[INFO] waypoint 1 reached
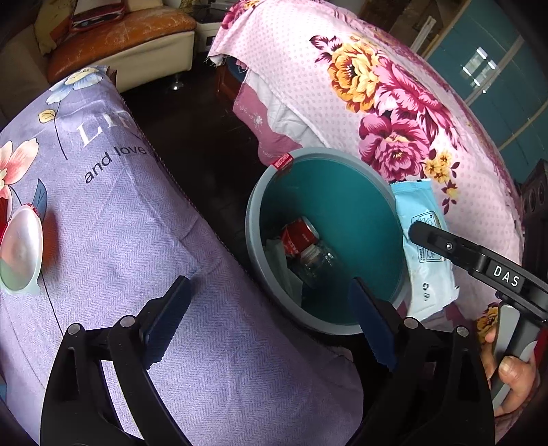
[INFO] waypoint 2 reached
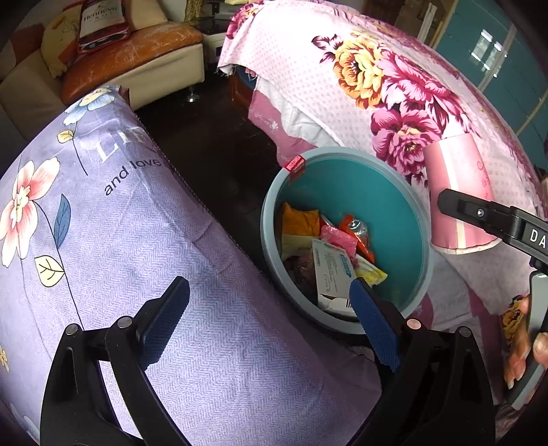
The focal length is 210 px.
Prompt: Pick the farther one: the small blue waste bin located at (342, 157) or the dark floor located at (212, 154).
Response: the dark floor

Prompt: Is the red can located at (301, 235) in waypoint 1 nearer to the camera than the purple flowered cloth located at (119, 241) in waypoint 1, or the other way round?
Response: the purple flowered cloth

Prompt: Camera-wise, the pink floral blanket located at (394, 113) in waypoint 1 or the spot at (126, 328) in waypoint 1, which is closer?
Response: the spot at (126, 328) in waypoint 1

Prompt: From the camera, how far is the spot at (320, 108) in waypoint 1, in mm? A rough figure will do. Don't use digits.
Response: three hundred forty-two millimetres

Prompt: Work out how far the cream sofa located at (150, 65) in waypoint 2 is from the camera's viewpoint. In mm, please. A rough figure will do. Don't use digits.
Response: five hundred fifty-three millimetres

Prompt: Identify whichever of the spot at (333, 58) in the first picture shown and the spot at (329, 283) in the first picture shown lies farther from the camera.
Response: the spot at (329, 283) in the first picture shown

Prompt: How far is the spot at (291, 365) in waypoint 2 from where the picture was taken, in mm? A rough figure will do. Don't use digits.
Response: one hundred fourteen millimetres

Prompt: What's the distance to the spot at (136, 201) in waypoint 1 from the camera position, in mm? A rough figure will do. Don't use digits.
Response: one hundred twenty-seven millimetres

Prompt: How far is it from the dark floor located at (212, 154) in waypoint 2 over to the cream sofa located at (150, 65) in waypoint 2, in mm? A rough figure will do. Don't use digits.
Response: four hundred eighty-eight millimetres

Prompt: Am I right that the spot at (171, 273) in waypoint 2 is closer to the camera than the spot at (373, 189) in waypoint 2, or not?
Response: yes

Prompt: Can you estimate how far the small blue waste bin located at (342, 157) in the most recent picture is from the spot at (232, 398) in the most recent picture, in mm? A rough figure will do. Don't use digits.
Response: two hundred ninety-six millimetres

